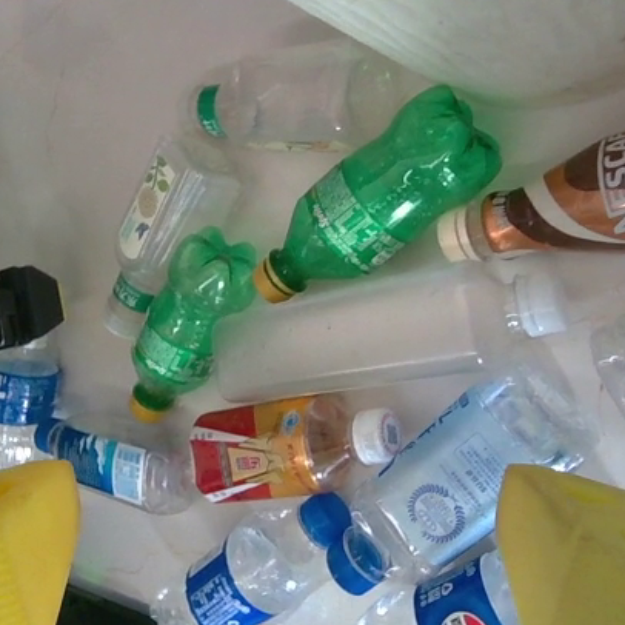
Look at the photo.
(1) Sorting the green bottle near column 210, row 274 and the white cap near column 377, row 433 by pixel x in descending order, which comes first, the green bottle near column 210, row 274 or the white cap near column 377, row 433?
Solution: the white cap
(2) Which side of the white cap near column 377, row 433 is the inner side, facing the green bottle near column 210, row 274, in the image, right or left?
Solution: left
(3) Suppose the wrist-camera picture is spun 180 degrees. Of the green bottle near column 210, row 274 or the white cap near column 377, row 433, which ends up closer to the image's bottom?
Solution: the green bottle
